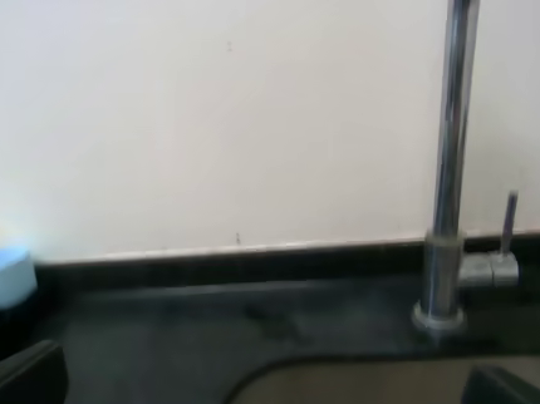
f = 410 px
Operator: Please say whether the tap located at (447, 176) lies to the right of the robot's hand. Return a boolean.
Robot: True
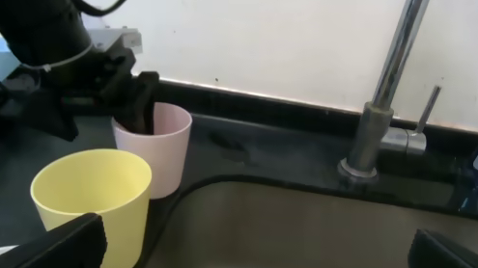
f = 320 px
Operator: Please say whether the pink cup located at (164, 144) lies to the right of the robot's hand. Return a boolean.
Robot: False
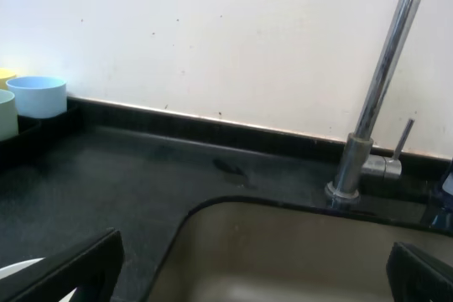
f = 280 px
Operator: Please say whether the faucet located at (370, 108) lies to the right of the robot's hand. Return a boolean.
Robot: True
